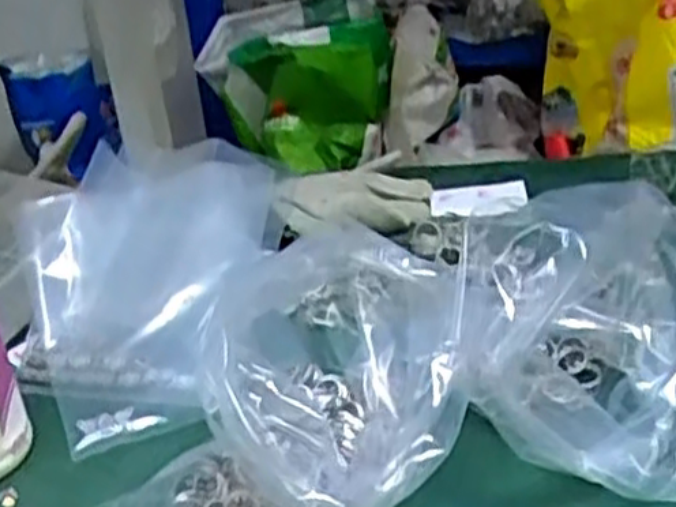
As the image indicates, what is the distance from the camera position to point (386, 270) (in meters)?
0.501

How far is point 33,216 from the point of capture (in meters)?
0.637

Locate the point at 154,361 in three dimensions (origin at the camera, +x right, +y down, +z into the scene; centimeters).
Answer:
(-11.3, 6.7, 58.9)

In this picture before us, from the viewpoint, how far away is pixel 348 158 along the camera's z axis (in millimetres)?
1656

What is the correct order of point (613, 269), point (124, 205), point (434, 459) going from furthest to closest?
1. point (124, 205)
2. point (613, 269)
3. point (434, 459)

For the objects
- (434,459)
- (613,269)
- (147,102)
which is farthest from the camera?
(147,102)

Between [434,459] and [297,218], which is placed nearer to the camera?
[434,459]

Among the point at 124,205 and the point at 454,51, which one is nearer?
the point at 124,205

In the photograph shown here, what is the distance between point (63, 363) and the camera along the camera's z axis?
0.599 meters

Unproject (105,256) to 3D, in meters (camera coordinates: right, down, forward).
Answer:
(-0.157, 0.002, 0.644)

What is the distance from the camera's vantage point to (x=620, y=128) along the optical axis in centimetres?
157.3

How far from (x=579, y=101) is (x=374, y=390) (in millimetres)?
1249

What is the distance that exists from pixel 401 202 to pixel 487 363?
0.326m

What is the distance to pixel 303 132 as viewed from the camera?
66.10 inches

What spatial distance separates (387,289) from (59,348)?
231 millimetres

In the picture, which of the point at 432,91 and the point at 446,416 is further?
the point at 432,91

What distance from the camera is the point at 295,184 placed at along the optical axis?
27.87 inches

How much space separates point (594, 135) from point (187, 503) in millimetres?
1373

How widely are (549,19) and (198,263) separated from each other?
3.880 feet

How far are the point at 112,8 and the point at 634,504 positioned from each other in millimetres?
506

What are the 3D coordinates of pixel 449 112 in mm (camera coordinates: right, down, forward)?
(188, -239, 1629)

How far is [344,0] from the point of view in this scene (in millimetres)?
1740

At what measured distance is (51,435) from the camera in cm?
55.5
